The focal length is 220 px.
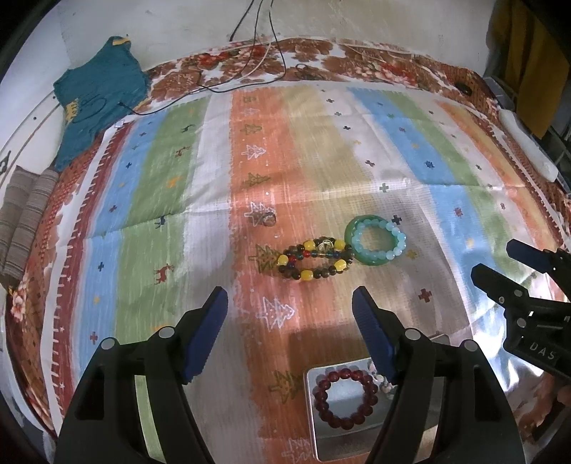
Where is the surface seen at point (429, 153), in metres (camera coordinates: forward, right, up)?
(0.370, 0.296, 0.172)

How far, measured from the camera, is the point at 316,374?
0.632 feet

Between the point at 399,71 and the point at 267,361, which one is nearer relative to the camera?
the point at 267,361

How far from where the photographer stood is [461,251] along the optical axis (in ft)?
0.865

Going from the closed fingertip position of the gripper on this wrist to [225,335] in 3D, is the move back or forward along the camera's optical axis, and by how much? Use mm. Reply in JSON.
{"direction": "forward", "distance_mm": 78}

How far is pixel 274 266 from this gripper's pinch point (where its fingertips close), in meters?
0.127

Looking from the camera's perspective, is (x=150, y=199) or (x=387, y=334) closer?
(x=387, y=334)

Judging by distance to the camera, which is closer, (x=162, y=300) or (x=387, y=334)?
(x=387, y=334)

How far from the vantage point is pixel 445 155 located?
0.373 metres

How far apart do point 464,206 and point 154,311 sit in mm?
512

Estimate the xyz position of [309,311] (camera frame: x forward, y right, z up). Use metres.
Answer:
(0.233, 0.022, -0.085)

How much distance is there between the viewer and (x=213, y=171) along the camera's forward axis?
0.333 metres

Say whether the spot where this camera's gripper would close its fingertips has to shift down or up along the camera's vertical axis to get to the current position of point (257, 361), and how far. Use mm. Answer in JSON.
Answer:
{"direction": "down", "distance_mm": 94}

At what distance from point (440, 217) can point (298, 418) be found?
0.339m

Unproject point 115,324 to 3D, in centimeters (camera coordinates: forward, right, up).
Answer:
(20.7, -23.5, -12.0)

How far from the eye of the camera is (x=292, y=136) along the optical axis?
37.7 centimetres

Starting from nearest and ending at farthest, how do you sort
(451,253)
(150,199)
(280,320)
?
(280,320) → (451,253) → (150,199)

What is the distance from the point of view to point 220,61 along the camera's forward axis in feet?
1.865

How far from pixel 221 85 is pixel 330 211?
0.516m

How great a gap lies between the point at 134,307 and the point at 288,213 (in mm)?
247

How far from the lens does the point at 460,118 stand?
1.607ft

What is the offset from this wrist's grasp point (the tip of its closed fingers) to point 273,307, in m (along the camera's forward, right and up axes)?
(0.100, -0.017, -0.044)

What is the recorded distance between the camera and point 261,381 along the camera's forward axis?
18.6 centimetres

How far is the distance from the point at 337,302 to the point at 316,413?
0.130 meters

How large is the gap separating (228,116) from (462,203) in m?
0.501

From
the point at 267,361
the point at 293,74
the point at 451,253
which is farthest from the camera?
the point at 293,74

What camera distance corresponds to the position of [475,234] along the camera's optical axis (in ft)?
0.916
